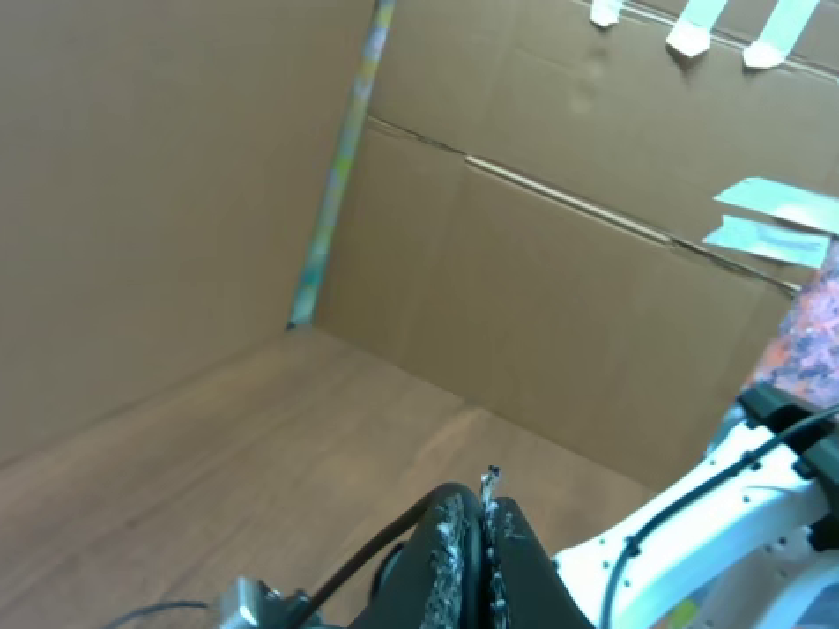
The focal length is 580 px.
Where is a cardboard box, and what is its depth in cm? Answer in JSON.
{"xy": [529, 281], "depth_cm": 104.4}
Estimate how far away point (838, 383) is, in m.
0.956
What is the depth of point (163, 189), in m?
0.708
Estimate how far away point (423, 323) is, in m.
1.126
